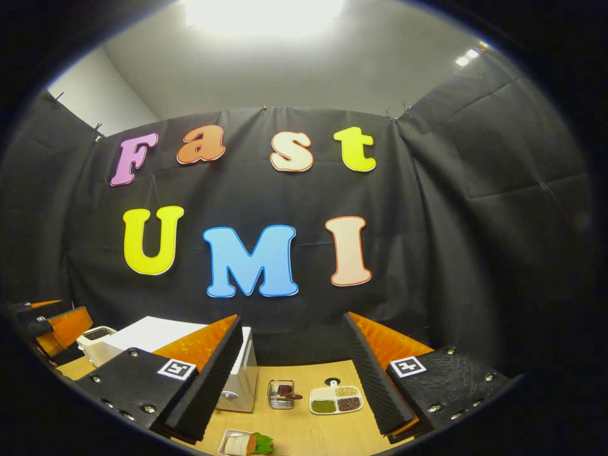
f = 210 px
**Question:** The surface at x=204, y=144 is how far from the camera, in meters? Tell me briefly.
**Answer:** From the lens, the surface at x=204, y=144 is about 0.75 m away.

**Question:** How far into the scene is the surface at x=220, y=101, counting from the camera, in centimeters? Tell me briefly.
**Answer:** The distance from the camera to the surface at x=220, y=101 is 170 cm.

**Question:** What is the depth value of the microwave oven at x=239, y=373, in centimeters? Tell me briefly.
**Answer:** The microwave oven at x=239, y=373 appears at a camera distance of 33 cm.

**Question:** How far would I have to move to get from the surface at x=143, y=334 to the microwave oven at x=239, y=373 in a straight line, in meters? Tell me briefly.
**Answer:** The distance of the surface at x=143, y=334 from the microwave oven at x=239, y=373 is about 0.35 m.

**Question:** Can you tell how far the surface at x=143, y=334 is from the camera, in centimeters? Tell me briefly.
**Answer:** From the lens, the surface at x=143, y=334 is about 38 cm away.

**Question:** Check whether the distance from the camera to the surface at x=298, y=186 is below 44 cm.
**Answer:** no

